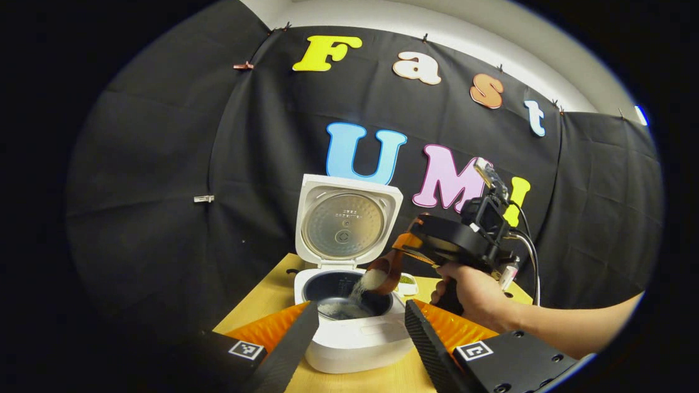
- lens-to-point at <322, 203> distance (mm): 425
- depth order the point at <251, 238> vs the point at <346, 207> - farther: point at <251, 238>
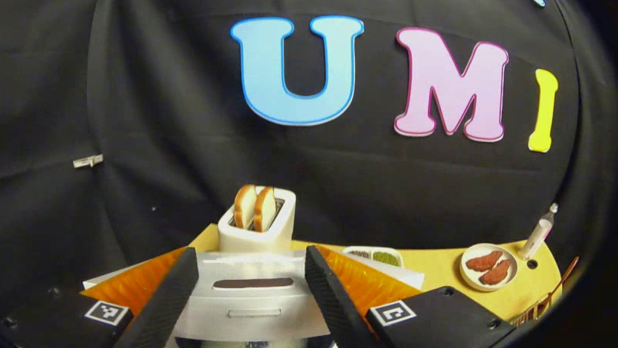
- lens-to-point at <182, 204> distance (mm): 681
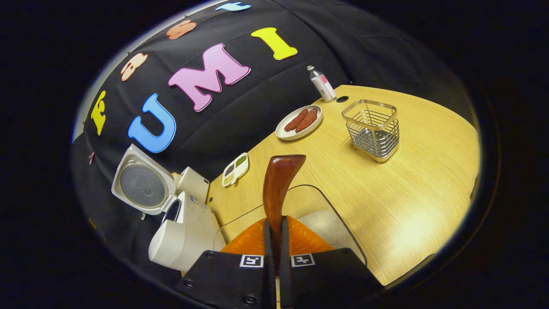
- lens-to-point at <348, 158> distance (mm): 276
